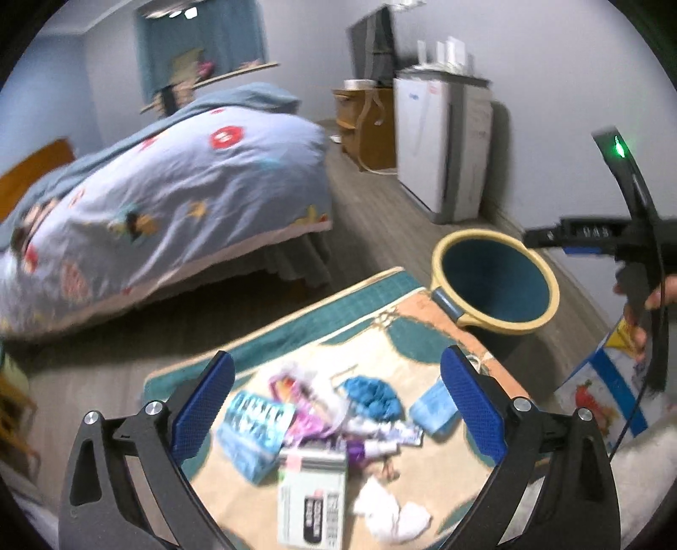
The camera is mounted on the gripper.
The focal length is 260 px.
which is nearer, the grey box seen at x=313, y=499 or the blue wrapper seen at x=254, y=427
Answer:
the grey box
Depth to the wooden cabinet seen at x=364, y=123, please. Report lengths in centimeters.
Answer:
about 121.6 cm
What's the straight distance from the bin seen at x=495, y=281 over to the rug seen at x=381, y=339? Report lengths in centimeters.
Answer:
about 35.9 cm
Tell me the distance from the camera to the bin seen at x=495, y=281. Report lengths in centimeters.
Answer:
about 54.0 cm
From this vantage point, how far off is the rug seen at x=381, y=339? Report lengths in centimeters.
Answer:
about 37.8 cm
How far away from the viewer does the spot at x=317, y=163 sit? Report lengths in centimeters.
Answer:
about 46.9 cm
